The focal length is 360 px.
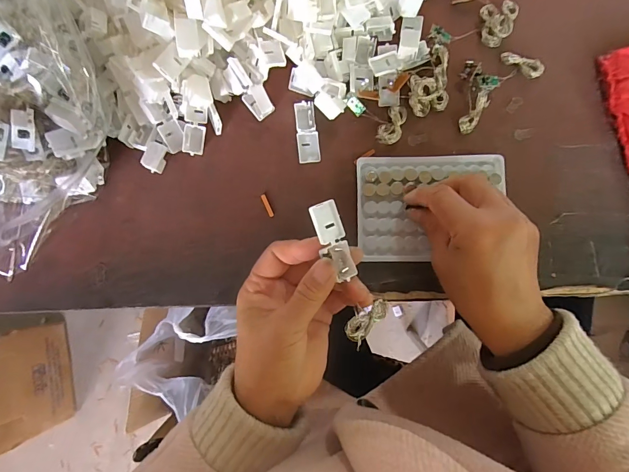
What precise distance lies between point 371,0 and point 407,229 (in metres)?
0.206

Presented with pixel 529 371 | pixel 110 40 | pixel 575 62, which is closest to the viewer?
pixel 529 371

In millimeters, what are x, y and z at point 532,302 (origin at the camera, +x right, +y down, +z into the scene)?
(153, 47, 255)

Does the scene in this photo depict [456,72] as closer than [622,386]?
No

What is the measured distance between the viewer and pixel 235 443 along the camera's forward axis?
0.818 feet

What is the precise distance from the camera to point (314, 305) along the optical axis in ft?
0.803

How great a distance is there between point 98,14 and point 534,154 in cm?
39.2

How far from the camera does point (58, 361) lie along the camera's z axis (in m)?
0.997

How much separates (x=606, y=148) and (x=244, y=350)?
13.98 inches

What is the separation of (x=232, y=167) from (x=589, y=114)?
33.1 centimetres

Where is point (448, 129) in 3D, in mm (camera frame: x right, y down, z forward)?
(123, -98, 334)

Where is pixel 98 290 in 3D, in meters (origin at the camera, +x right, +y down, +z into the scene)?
(-0.201, 0.051, 0.337)

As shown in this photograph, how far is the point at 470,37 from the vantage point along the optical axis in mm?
342

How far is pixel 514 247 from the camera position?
241 mm

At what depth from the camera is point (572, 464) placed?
23.8cm

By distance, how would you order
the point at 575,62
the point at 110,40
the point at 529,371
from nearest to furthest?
the point at 529,371
the point at 110,40
the point at 575,62

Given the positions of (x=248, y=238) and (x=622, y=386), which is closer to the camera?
(x=622, y=386)

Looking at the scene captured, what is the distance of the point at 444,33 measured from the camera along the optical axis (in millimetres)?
334

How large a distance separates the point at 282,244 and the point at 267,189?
0.307 feet

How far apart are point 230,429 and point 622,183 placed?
382mm

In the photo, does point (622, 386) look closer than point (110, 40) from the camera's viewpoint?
Yes

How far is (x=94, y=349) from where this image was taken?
1.055m

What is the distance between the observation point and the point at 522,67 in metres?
0.333
